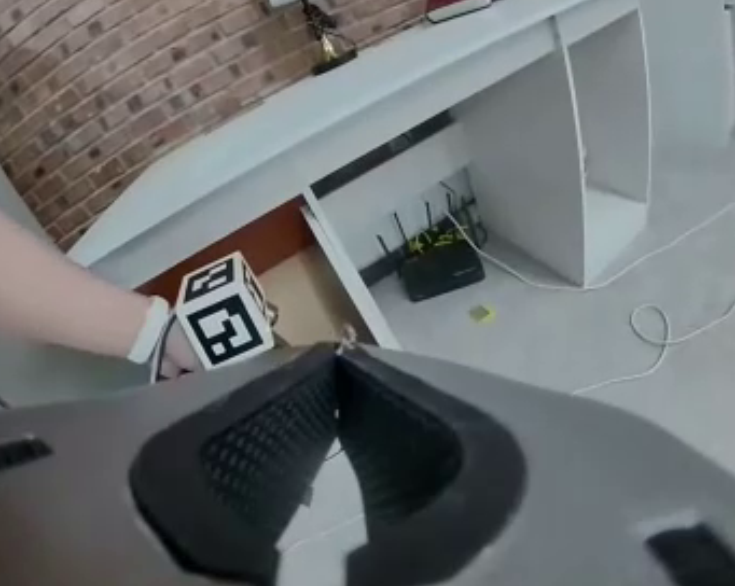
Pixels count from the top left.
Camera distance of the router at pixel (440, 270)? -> It's roughly 1.058 meters from the lens.
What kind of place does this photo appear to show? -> It shows an indoor room with white furniture standing on a pale grey floor.
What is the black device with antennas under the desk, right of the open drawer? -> A router
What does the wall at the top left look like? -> It has a brick pattern in reddish-brown tones with pale lines between the bricks.
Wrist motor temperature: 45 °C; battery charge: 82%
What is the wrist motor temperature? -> 45 °C
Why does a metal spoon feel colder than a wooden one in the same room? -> Metal conducts heat away from your hand faster than wood does.
